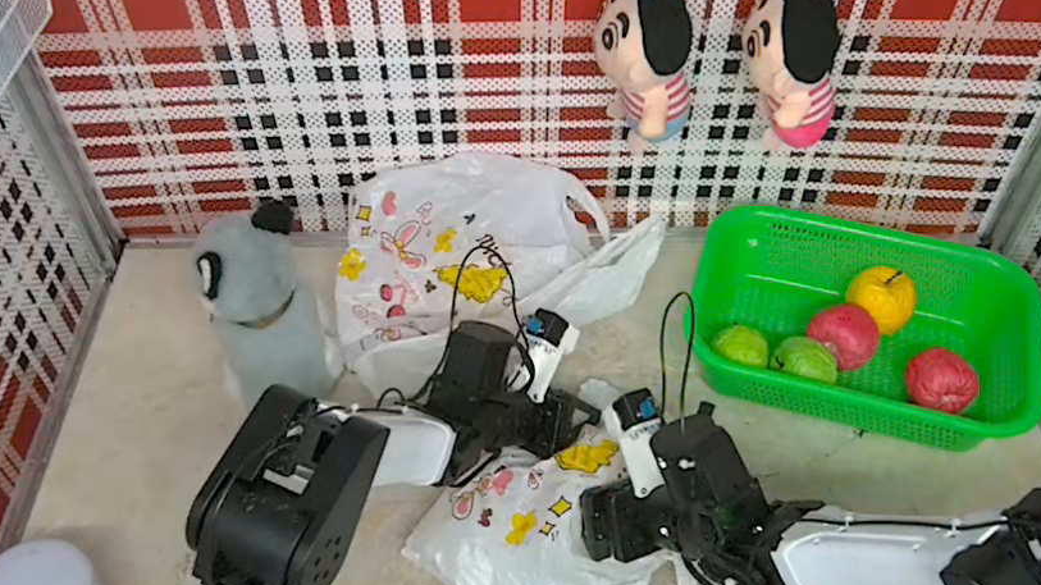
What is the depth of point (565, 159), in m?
1.218
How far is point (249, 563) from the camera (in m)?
0.600
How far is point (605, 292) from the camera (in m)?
1.071
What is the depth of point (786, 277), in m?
1.192
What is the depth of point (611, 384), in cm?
107.8
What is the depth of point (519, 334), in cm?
95.8
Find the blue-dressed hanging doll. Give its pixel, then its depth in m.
(644, 30), 0.925 m
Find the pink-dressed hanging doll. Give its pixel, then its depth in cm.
(791, 39), 94.0 cm
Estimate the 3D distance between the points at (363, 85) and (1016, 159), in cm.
81.9
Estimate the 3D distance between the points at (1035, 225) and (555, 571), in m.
0.806
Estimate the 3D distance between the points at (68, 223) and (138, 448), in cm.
33.0
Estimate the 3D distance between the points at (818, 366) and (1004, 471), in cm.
22.8
